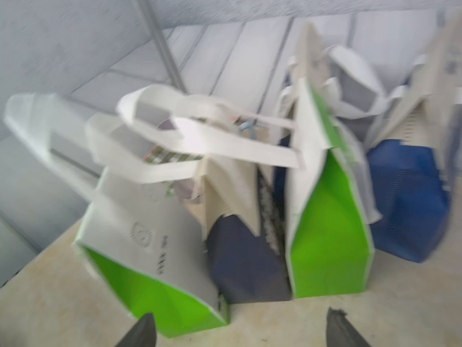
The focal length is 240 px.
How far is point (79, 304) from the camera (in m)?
0.453
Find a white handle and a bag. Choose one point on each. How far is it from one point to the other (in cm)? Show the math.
White handle: pixel (197, 138), depth ≈ 20.5 cm
Bag: pixel (248, 244), depth ≈ 28.1 cm
Offset in the image plane ≈ 11.1 cm
Depth offset = 28.1 − 20.5 = 7.6 cm
Straight-line distance = √(offset in the image plane² + depth offset²) = √(11.1² + 7.6²) = 13.5 cm
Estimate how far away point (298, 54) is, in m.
0.353
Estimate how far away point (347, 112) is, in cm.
36.0
